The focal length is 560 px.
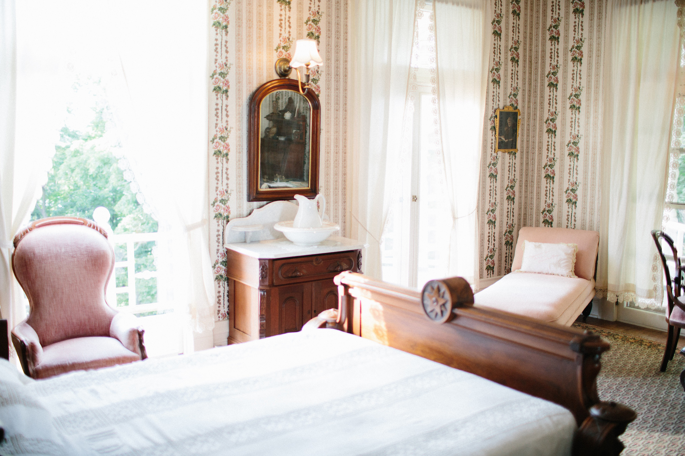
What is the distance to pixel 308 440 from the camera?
4.85ft

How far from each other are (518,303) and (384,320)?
170cm

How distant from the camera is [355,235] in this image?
4.23 m

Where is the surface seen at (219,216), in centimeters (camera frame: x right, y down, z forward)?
(-81, -8, 367)

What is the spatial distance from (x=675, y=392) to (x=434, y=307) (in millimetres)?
2152

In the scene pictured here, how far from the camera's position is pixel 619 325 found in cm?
475

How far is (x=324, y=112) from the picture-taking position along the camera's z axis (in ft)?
13.2

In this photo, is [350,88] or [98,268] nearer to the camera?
[98,268]

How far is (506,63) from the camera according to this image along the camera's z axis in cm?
508

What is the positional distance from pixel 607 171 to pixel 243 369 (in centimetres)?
389

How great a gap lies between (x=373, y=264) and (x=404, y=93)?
134 centimetres

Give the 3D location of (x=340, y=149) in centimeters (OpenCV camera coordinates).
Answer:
(-2, -59, 414)

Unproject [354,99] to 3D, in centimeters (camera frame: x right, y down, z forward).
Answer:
(9, -95, 411)

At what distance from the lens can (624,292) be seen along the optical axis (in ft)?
15.2

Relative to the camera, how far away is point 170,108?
331cm

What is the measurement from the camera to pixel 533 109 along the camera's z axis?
5.27 m

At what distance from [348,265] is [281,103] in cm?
119

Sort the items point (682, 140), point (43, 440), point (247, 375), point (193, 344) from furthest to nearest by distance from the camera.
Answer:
1. point (682, 140)
2. point (193, 344)
3. point (247, 375)
4. point (43, 440)

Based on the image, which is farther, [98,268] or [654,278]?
[654,278]

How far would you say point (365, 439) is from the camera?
1.47m

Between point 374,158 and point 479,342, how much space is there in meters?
2.33

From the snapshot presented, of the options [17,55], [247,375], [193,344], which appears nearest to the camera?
[247,375]
